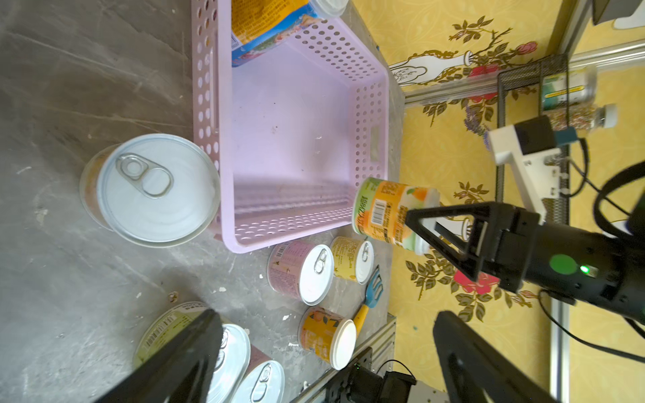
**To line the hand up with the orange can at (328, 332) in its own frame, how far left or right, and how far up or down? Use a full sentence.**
To line the gripper up with the orange can at (328, 332) in its own frame, it should move 0.2 in to the right and 9.5 in down.

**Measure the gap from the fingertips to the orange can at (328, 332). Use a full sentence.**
Distance from the claw tips to the orange can at (328, 332) is estimated at 11.4 in.

